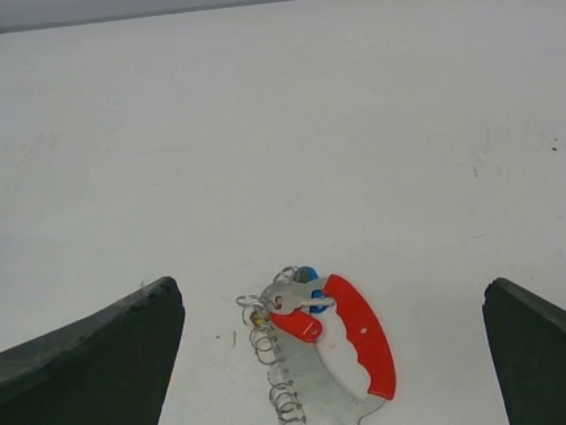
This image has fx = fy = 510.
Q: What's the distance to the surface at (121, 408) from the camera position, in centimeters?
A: approx. 11.0cm
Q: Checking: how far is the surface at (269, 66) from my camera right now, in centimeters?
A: approx. 63.4cm
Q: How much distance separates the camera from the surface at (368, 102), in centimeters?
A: approx. 54.6cm
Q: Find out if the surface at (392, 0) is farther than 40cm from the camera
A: yes
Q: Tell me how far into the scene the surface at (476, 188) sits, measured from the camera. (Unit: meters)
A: approx. 0.447m
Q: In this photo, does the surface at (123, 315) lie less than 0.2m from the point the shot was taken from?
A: yes
